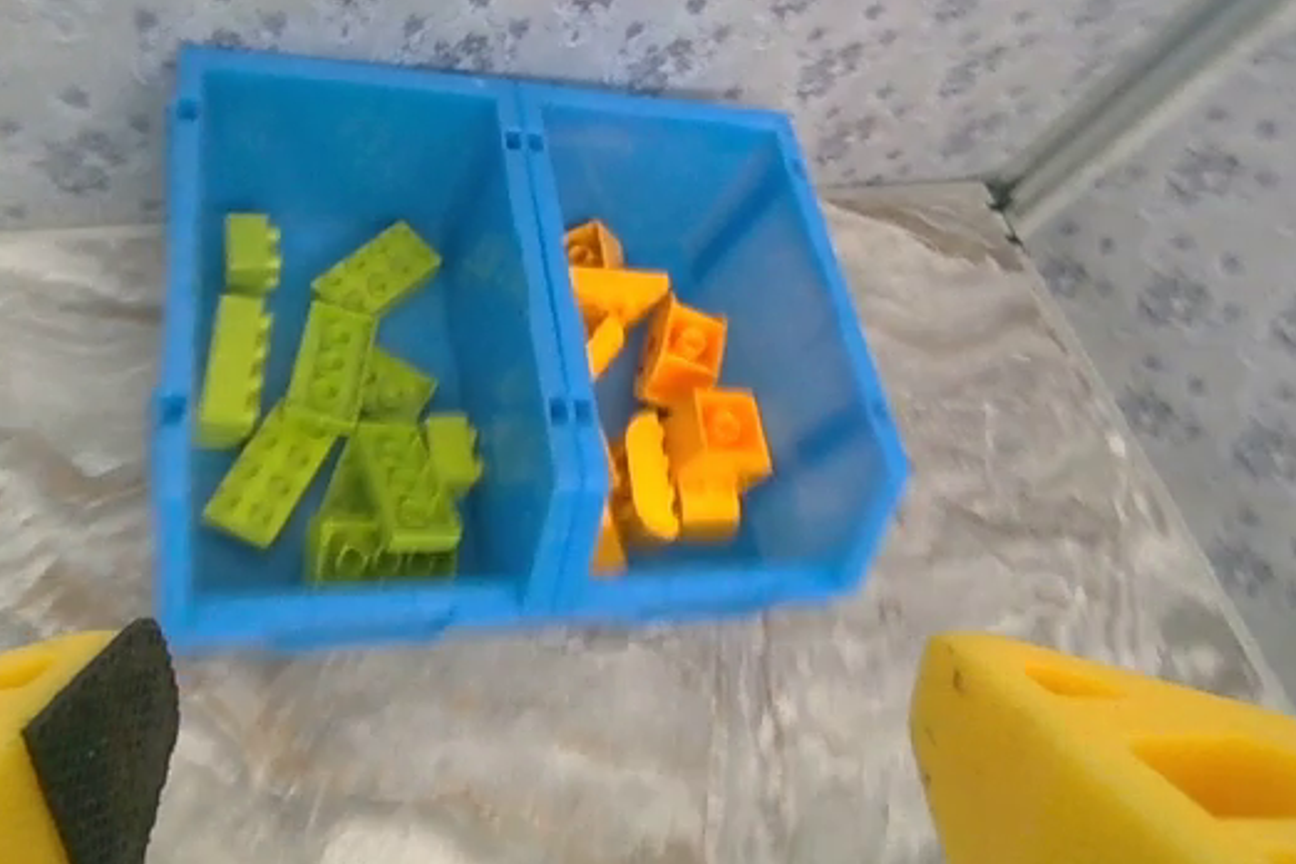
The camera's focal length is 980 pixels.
> Tapping the lime brick seen at <328, 366> on its left edge sends it which way, away from the centre or toward the centre of the image?
toward the centre
> In a left-right mirrored copy of this photo, which side shows the green brick seen at <373, 279>, right or left?
right
